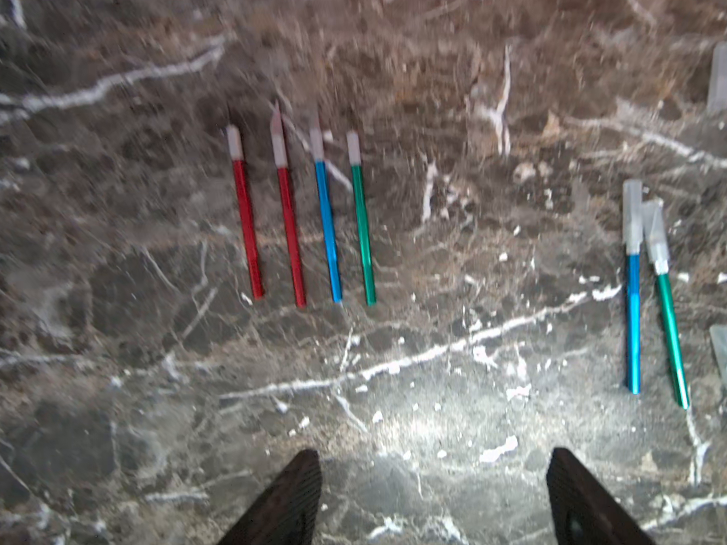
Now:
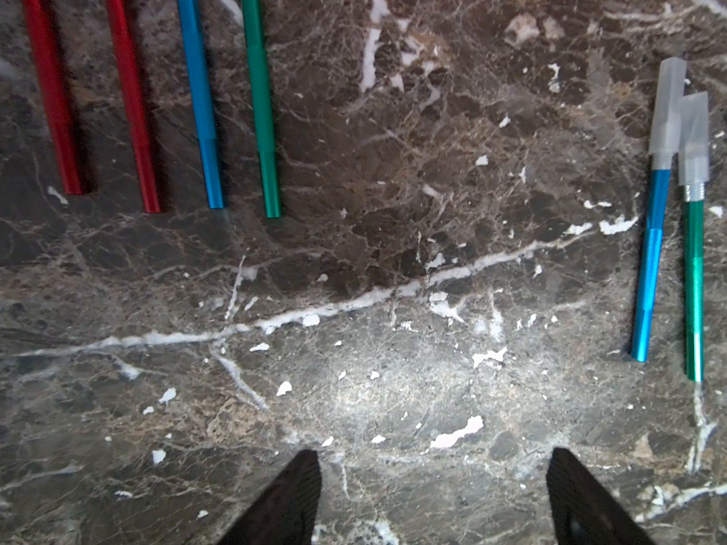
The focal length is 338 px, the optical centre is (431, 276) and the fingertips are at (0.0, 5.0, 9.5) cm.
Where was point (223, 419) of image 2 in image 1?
[338, 438]
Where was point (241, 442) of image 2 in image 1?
[350, 455]
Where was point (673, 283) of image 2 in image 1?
[656, 332]
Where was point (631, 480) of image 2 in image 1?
[642, 490]
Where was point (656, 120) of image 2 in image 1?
[625, 220]
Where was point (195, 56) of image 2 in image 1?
[325, 211]
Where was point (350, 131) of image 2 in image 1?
[416, 245]
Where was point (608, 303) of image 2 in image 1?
[605, 349]
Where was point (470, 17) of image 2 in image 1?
[489, 169]
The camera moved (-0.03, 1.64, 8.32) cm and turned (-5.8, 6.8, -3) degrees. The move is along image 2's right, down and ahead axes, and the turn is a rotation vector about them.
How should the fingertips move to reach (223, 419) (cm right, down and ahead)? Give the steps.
Same point in image 1: (338, 438)
Lens distortion: small
With the camera's turn undone = (338, 438) rotated by (5.8, -6.8, 3) degrees = (291, 397)
Disparity in x = 291 - 223 = 68 px
Pixels from centre = 291 - 431 = -140 px
Depth = (focal length * move right - pixels from centre * move ahead) / disparity = (338 * (-0.03) - (-140) * 8.32) / 68 = (-10.14 - (-1164.8)) / 68 = 1154.66 / 68 = 17.0 cm
Right of the camera: about -10.5 cm
Down from the camera: about 6.7 cm
Offset = (right, down, depth) - fingertips = (-10.5, 6.7, 17.0) - (0.0, 5.0, 9.5) = (-10.5, 1.7, 7.5) cm
Between the fingers? no
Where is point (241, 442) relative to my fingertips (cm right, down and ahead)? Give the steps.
Same point in image 1: (350, 455)
Lens distortion: small
With the camera's turn undone = (350, 455) rotated by (5.8, -6.8, 3) degrees = (303, 414)
Disparity in x = 303 - 241 = 62 px
Pixels from centre = 303 - 431 = -128 px
Depth = (focal length * move right - pixels from centre * move ahead) / disparity = (338 * (-0.03) - (-128) * 8.32) / 62 = (-10.14 - (-1064.96)) / 62 = 1054.82 / 62 = 17.0 cm
Right of the camera: about -9.6 cm
Down from the camera: about 7.8 cm
Offset = (right, down, depth) - fingertips = (-9.6, 7.8, 17.0) - (0.0, 5.0, 9.5) = (-9.6, 2.8, 7.5) cm
Between the fingers? no
